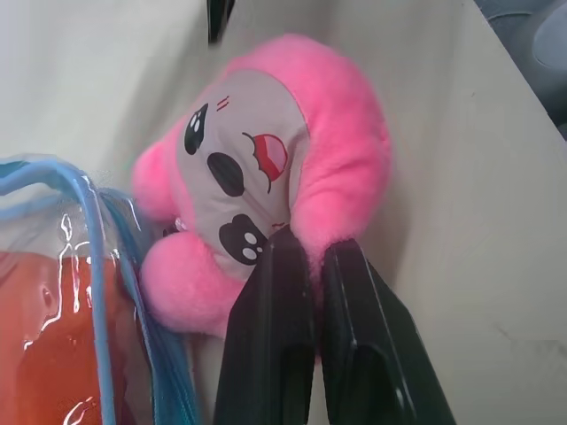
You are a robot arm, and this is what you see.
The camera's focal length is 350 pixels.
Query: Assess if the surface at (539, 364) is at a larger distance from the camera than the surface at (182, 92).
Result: No
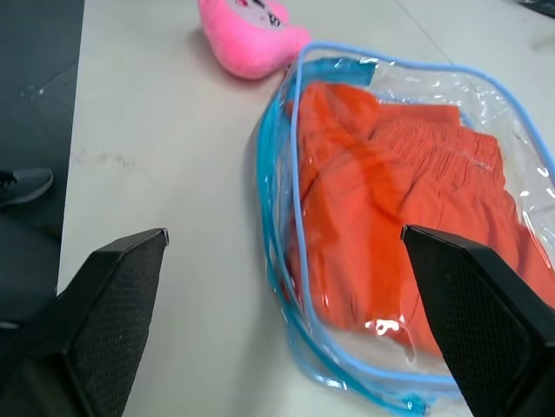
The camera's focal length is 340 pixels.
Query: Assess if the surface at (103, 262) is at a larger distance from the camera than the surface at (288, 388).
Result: No
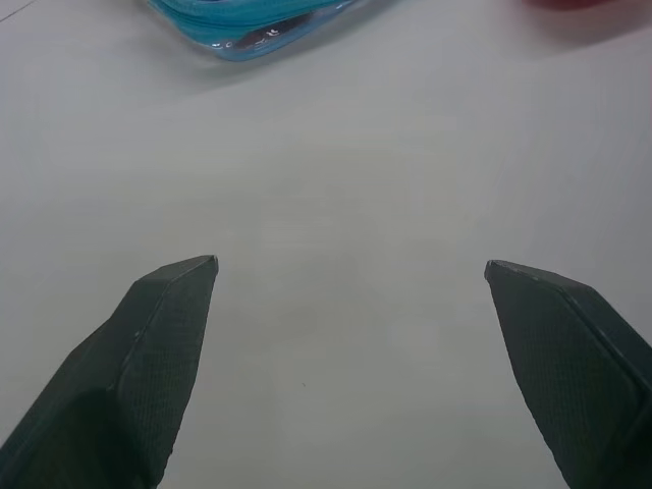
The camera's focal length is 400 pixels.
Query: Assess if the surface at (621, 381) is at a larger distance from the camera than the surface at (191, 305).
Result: No
